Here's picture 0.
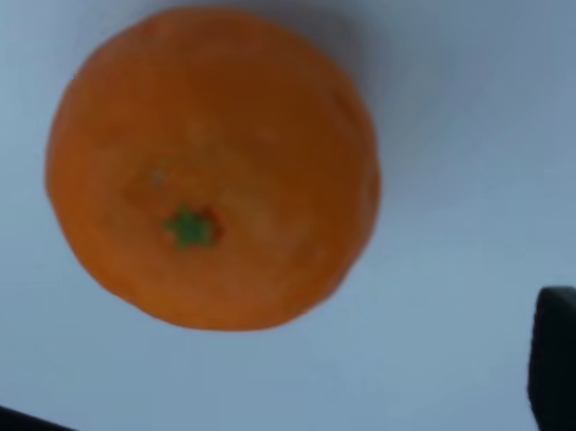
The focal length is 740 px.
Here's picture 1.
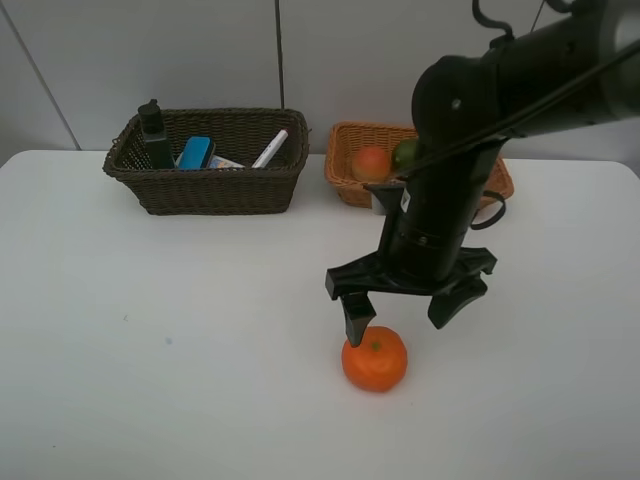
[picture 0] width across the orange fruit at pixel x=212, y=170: 0.074 meters
